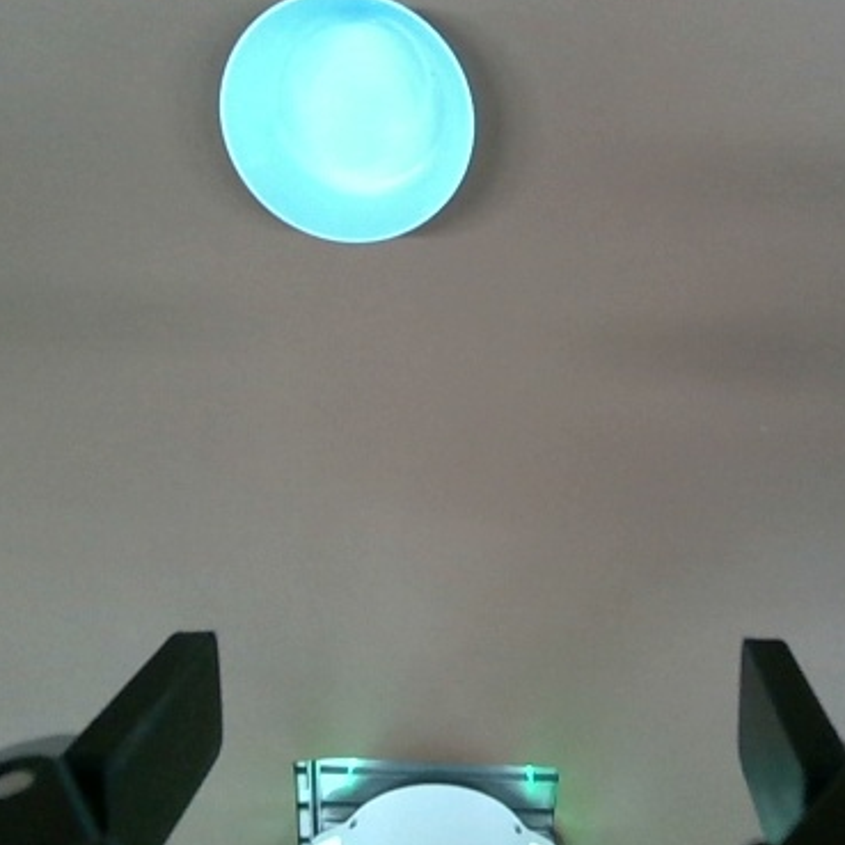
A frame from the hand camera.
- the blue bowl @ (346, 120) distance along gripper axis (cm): 31.5
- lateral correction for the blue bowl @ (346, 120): left
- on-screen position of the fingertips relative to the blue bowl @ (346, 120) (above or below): below
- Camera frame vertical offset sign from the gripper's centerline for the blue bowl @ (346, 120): up
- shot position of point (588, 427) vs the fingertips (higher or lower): higher
